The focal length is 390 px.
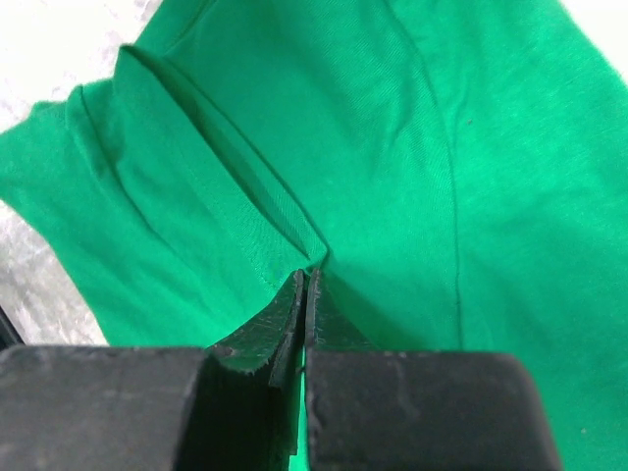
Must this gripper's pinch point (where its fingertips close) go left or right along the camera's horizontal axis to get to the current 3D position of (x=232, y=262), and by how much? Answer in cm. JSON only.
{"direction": "left", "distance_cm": 3.6}

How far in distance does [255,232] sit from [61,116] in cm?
11.7

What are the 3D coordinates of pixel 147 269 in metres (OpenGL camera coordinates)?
(-0.088, -0.018, -0.195)

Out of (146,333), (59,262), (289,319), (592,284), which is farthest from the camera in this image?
(59,262)

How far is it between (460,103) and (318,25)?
63 millimetres

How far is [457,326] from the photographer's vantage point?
15.0 centimetres

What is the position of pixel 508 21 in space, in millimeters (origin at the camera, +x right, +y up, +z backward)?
(62, 71, -127)

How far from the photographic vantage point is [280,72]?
0.16 m

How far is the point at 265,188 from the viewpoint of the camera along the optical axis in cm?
17.0

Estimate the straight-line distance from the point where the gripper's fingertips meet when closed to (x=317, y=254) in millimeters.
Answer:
16

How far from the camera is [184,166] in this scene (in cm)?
18.0

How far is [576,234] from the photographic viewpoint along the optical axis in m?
0.13

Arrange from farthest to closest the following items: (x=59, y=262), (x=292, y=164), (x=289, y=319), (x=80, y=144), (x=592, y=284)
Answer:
(x=59, y=262) → (x=80, y=144) → (x=292, y=164) → (x=592, y=284) → (x=289, y=319)

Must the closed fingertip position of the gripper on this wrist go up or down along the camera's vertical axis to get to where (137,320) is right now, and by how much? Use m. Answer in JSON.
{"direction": "down", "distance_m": 0.029}

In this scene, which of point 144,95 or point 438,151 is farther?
point 144,95

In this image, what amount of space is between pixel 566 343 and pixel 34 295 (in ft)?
0.96

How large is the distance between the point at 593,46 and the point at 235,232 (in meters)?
0.15

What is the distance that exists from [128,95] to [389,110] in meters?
0.12

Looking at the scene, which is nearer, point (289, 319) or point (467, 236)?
point (289, 319)

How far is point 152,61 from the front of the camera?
0.18 meters

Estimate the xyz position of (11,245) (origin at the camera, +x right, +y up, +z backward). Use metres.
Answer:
(-0.202, -0.008, -0.248)

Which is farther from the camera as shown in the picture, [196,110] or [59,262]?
[59,262]

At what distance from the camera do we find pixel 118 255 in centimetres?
20.0

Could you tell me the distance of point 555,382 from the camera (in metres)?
0.14

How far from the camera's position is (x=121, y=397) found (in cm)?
3.1

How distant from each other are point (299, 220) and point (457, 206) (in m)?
0.06

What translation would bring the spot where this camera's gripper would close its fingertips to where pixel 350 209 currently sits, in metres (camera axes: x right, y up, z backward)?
(0.017, 0.028, -0.008)
